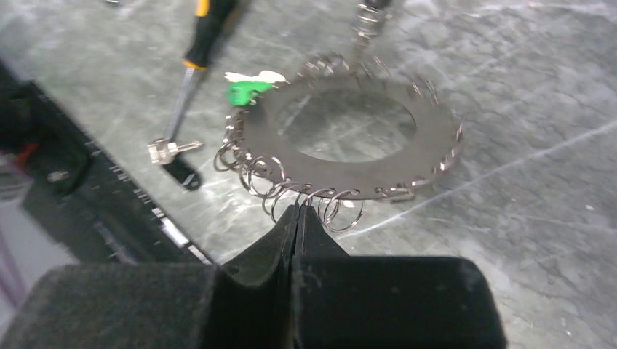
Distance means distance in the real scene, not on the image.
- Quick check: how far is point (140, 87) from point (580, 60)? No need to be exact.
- 363 mm
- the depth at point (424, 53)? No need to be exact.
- 238 mm
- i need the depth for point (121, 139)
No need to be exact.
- 317 mm
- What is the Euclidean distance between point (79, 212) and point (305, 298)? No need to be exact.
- 396 mm
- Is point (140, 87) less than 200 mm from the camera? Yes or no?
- no
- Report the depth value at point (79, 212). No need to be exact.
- 336 mm
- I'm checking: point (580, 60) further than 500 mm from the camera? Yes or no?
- no
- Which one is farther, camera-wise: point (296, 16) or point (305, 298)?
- point (296, 16)
